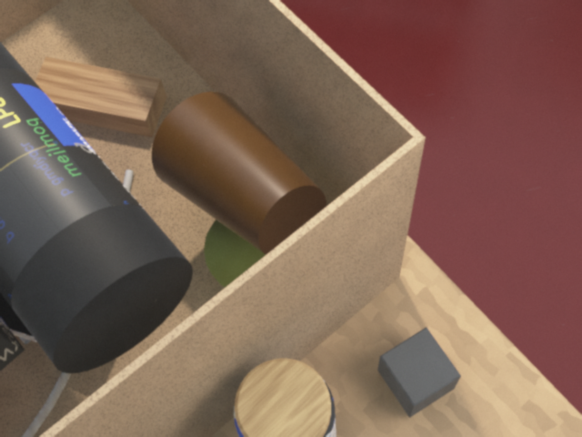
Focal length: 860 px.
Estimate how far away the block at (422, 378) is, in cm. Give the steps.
Actual size: about 4.8 cm
Endpoints: (400, 344), (437, 400)
Apparent size = sqrt((437 - 400)^2 + (400 - 344)^2) = 67 px
Depth = focal length * actual size / apparent size = 860 * 4.8 / 67 = 61.6 cm
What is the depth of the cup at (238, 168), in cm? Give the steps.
Actual size: about 6.7 cm
Endpoints: (199, 206), (270, 137)
Apparent size = sqrt((270 - 199)^2 + (206 - 137)^2) = 99 px
Depth = focal length * actual size / apparent size = 860 * 6.7 / 99 = 58.2 cm
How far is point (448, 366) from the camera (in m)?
0.59
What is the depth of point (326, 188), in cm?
65.3
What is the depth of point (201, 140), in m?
0.57
